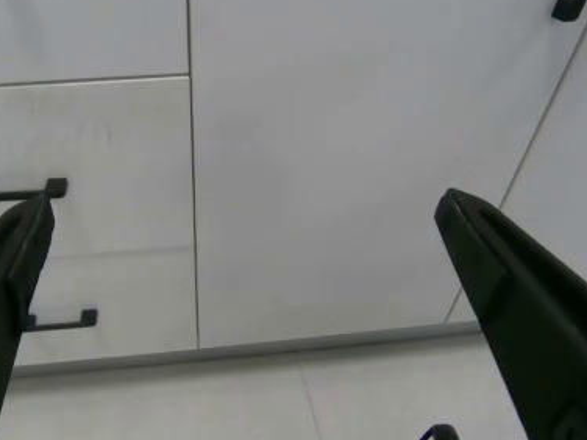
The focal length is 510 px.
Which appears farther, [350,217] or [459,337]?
[459,337]

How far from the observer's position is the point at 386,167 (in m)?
0.62

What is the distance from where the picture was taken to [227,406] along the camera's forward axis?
796mm

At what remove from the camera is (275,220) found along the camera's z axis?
62.8 centimetres

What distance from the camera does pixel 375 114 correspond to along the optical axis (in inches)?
22.43

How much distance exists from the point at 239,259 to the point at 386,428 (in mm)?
383

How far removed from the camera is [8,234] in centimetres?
10.5

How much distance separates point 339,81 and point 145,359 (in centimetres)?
53.6

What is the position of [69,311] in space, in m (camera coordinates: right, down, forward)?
(-0.295, 0.121, 0.635)

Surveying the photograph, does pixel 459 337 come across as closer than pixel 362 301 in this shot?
No

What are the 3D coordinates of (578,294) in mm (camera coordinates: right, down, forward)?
(51, 14, 102)

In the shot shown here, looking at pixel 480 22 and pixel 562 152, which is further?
pixel 562 152

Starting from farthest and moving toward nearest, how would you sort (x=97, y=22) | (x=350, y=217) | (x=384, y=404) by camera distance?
(x=384, y=404) → (x=350, y=217) → (x=97, y=22)

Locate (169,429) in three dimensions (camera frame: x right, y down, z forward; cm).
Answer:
(-19.0, 32.3, 75.4)

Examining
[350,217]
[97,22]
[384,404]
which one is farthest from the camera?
[384,404]

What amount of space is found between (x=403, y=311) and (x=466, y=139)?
0.975 ft

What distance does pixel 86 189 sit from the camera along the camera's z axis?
53.0 centimetres

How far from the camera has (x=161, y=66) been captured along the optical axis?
1.550 feet

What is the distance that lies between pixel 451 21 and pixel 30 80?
403 millimetres

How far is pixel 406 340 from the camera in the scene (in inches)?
36.78

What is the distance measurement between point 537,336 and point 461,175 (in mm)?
580

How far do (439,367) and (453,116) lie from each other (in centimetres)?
48.3

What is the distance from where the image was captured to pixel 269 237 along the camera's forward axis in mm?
642
